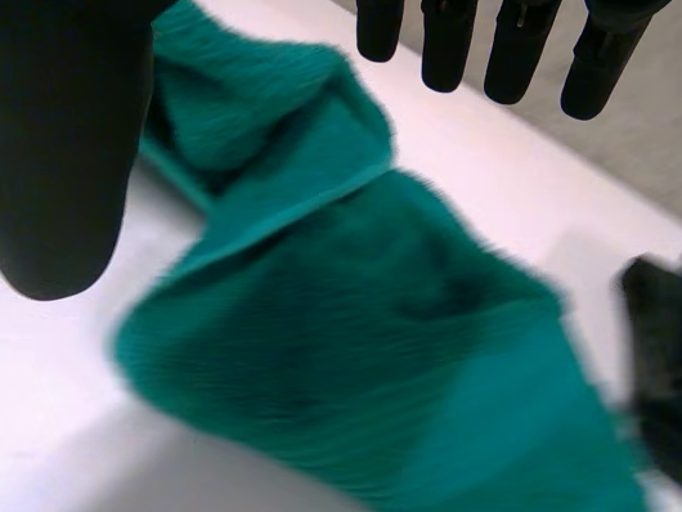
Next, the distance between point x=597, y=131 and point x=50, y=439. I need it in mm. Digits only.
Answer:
636
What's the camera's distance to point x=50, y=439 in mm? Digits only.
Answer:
163
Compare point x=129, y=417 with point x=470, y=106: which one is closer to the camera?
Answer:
point x=129, y=417
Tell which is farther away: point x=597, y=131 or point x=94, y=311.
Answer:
point x=597, y=131
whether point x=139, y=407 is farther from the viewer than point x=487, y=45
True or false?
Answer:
False.
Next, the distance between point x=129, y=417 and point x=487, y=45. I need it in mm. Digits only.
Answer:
616
